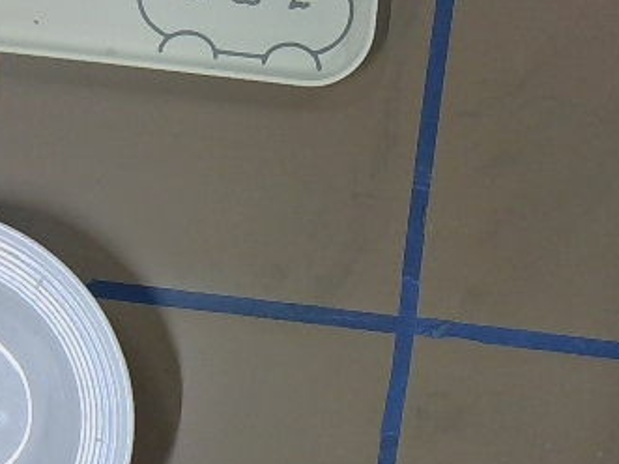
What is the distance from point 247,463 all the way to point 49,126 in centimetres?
21.5

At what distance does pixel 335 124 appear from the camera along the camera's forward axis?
481 mm

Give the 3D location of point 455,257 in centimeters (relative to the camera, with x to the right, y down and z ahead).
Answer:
(8.1, 1.4, 47.8)

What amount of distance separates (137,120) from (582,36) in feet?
0.81

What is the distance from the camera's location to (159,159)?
0.49m

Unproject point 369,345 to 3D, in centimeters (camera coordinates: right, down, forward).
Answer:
(3.3, 6.3, 48.2)

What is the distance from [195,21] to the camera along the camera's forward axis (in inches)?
19.00

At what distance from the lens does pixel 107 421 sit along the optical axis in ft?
1.52

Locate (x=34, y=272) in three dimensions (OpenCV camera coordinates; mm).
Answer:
(-141, 21, 460)

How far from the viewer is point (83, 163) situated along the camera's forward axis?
48.9 centimetres

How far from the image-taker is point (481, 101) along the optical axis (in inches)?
18.75

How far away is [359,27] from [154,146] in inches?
5.11

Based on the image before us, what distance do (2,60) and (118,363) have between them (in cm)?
17.7

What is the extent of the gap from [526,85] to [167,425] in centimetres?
27.4

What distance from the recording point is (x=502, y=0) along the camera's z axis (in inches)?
18.69

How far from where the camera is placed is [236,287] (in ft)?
1.59

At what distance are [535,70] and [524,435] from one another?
20.3 centimetres

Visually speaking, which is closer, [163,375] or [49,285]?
[49,285]

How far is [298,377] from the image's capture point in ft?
1.59
